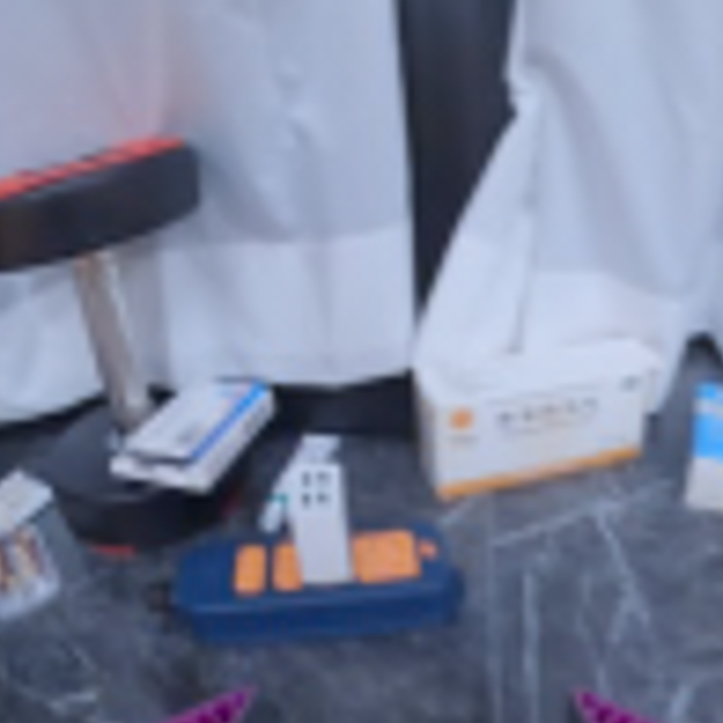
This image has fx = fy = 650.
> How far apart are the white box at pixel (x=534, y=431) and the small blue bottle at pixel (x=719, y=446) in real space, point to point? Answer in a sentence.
The Euclidean distance from the white box at pixel (x=534, y=431) to the small blue bottle at pixel (x=719, y=446) measures 5 in.
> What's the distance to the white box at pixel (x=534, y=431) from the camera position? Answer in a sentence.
The camera sees the white box at pixel (x=534, y=431) at a depth of 18 in.
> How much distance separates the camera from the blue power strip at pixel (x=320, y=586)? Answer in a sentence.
The blue power strip at pixel (x=320, y=586) sits 14 in from the camera.
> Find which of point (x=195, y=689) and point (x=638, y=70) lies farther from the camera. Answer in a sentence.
Of point (x=195, y=689) and point (x=638, y=70), the camera is farther from point (x=638, y=70).
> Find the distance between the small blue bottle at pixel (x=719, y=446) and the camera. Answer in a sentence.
In this image, the depth of the small blue bottle at pixel (x=719, y=446) is roughly 16 in.
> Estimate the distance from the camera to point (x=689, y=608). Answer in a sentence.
Point (x=689, y=608) has a depth from the camera of 13 in.
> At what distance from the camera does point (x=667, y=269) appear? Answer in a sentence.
The picture puts point (x=667, y=269) at a depth of 18 in.
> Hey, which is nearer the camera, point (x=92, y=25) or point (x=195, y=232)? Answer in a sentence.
Depth-wise, of point (x=92, y=25) and point (x=195, y=232), the nearer is point (x=92, y=25).
